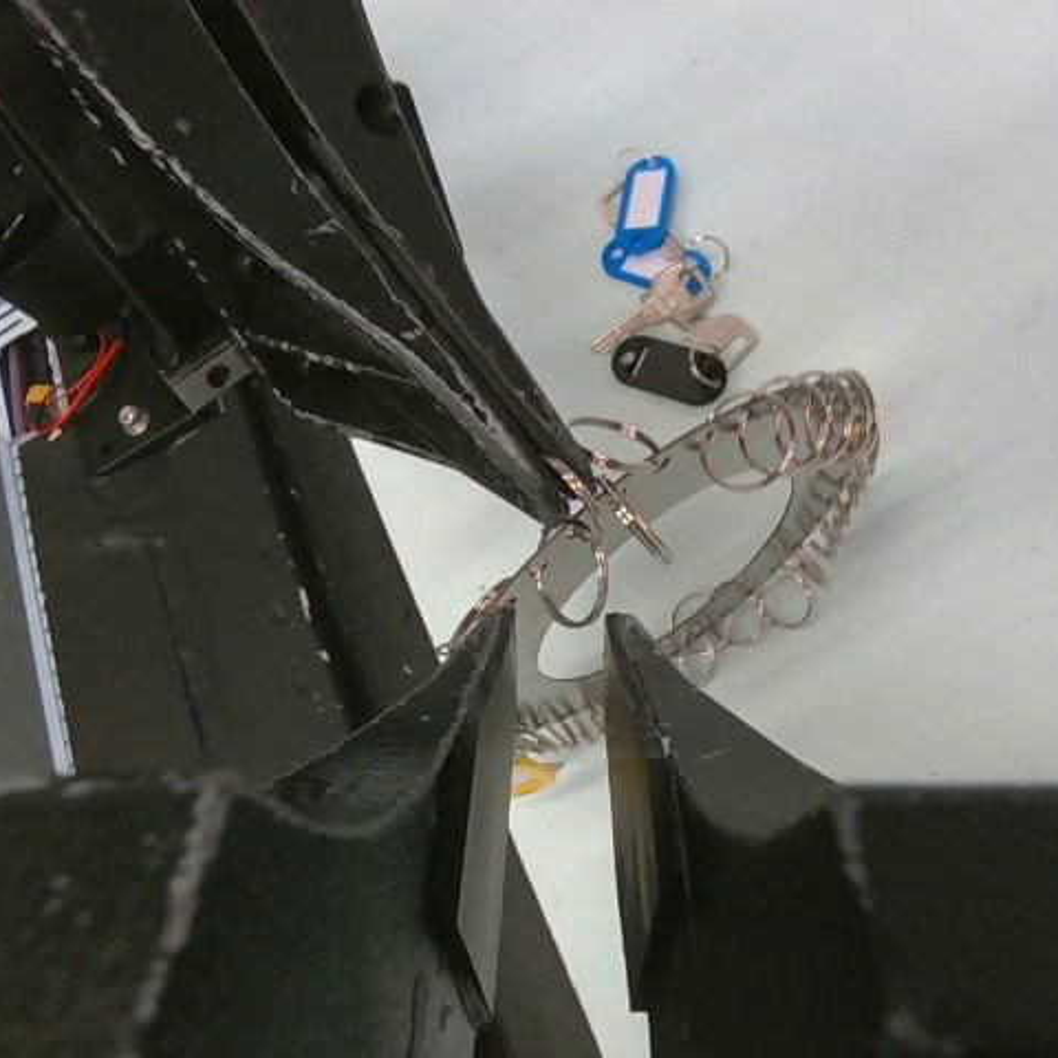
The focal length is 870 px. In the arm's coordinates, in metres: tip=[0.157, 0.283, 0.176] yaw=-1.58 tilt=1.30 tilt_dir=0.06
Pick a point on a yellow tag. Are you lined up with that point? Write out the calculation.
Yellow tag: pixel (538, 770)
Going straight down, the gripper lands at: (692, 762)
Gap right in the picture: about -0.052 m
Gap up in the picture: about 0.000 m
Picture right, in the arm's axes = (cos(yaw), sin(yaw)) = (cos(-1.58), sin(-1.58)) = (-0.009, -1.000)
Picture up, in the arm's axes = (-sin(yaw), cos(yaw)) = (1.000, -0.009)
Move = gap right * picture right + gap up * picture up = -0.052 * (-0.009, -1.000) + 0.000 * (1.000, -0.009) = (0.000, 0.052) m
Target = tip + move = (0.157, 0.283) + (0.000, 0.052) = (0.157, 0.335) m
Length of the move = sqrt(0.000^2 + 0.052^2) = 0.052 m
Lined up (within 0.02 m)? 0.052 >= 0.02, so no
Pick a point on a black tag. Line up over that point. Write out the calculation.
Black tag: pixel (675, 373)
Going straight down, the gripper lands at: (692, 762)
Gap right in the picture: about 0.005 m
Gap up in the picture: about 0.146 m
Picture right, in the arm's axes = (cos(yaw), sin(yaw)) = (cos(-1.58), sin(-1.58)) = (-0.009, -1.000)
Picture up, in the arm's axes = (-sin(yaw), cos(yaw)) = (1.000, -0.009)
Move = gap right * picture right + gap up * picture up = 0.005 * (-0.009, -1.000) + 0.146 * (1.000, -0.009) = (0.146, -0.006) m
Target = tip + move = (0.157, 0.283) + (0.146, -0.006) = (0.303, 0.277) m
Length of the move = sqrt(0.146^2 + (-0.006)^2) = 0.146 m
Lined up before moving (within 0.02 m)? 0.146 >= 0.02, so no
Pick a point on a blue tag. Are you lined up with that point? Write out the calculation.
Blue tag: pixel (640, 203)
Going straight down, the gripper lands at: (692, 762)
Gap right in the picture: about -0.004 m
Gap up in the picture: about 0.229 m
Picture right, in the arm's axes = (cos(yaw), sin(yaw)) = (cos(-1.58), sin(-1.58)) = (-0.009, -1.000)
Picture up, in the arm's axes = (-sin(yaw), cos(yaw)) = (1.000, -0.009)
Move = gap right * picture right + gap up * picture up = -0.004 * (-0.009, -1.000) + 0.229 * (1.000, -0.009) = (0.229, 0.002) m
Target = tip + move = (0.157, 0.283) + (0.229, 0.002) = (0.386, 0.285) m
Length of the move = sqrt(0.229^2 + 0.002^2) = 0.229 m
Lined up (within 0.02 m)? 0.229 >= 0.02, so no
